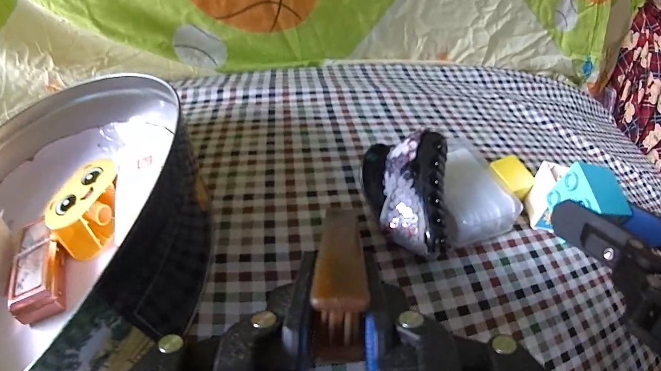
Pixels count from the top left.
Input: Can you tell me whether the brown comb seen at (340, 288) or the yellow smiley-face block seen at (79, 216) is closer to the camera?
Output: brown comb
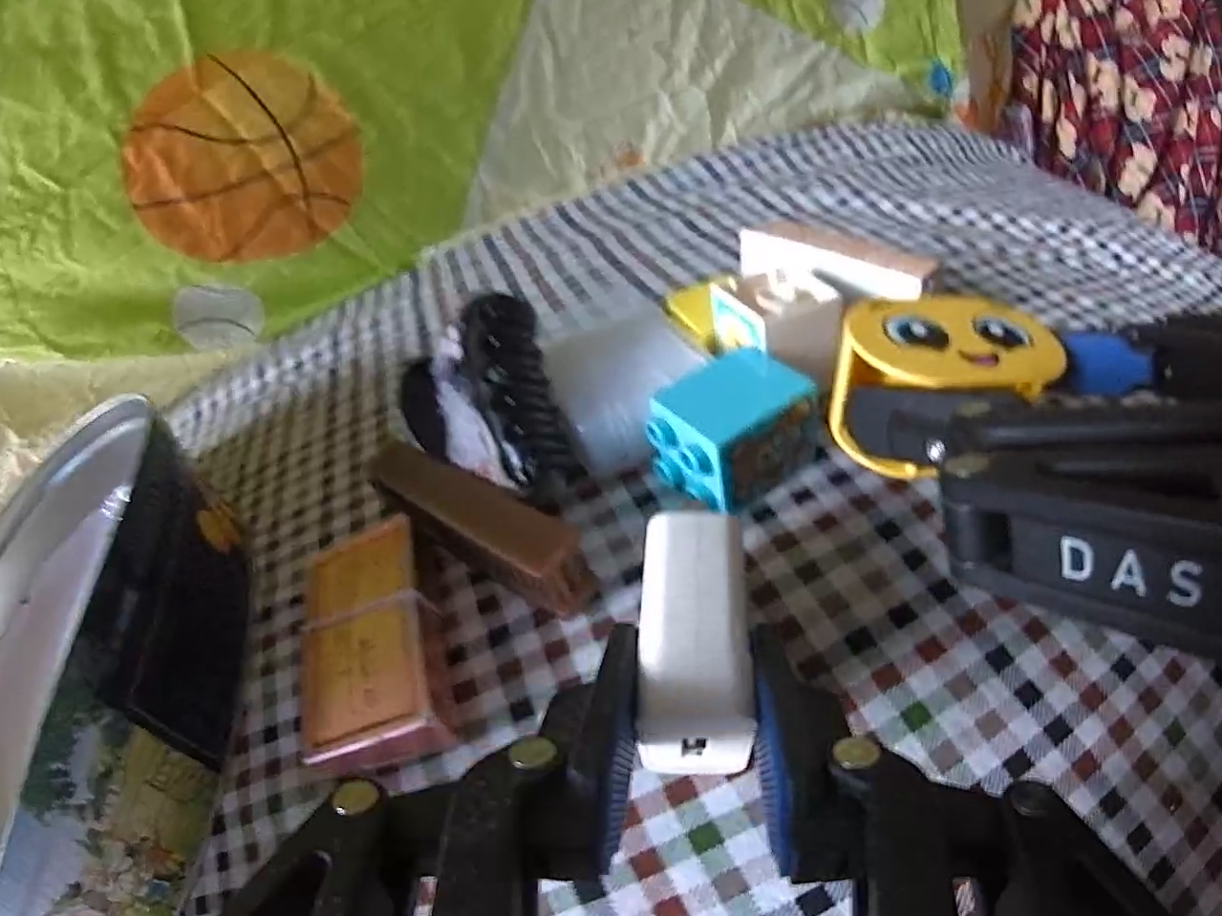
Input: Can you tell me whether the brown bar seen at (531, 552) or the white charger block seen at (696, 720) is closer to the camera?
Output: white charger block
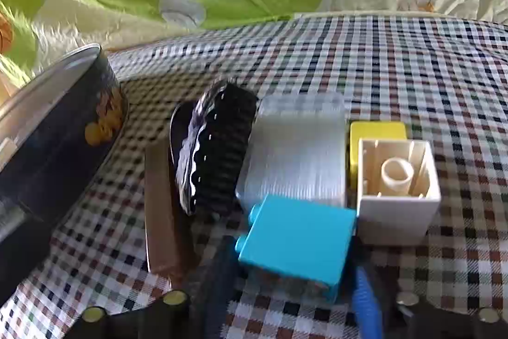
Input: Can you tell me whether the checked cloth seen at (471, 88) or the blue toy block seen at (297, 239) is closer to the camera?
Output: blue toy block
